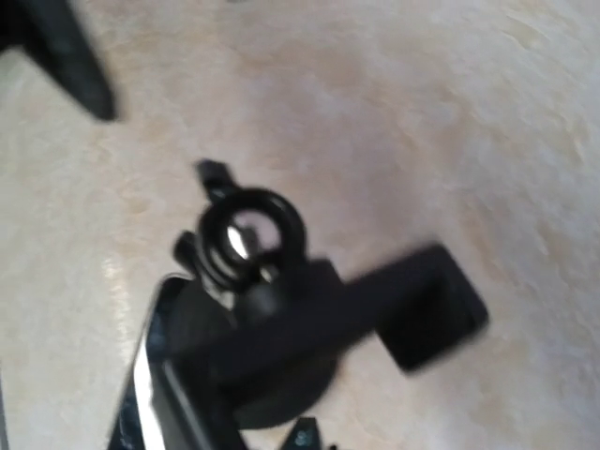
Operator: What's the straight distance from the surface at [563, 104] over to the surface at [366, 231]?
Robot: Just about 8in.
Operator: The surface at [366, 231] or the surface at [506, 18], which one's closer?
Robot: Pretty sure it's the surface at [366, 231].
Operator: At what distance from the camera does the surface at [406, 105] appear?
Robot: 15in, roughly.
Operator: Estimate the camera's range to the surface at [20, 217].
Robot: Close to 15in.
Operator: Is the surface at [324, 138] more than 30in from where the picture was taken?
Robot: no
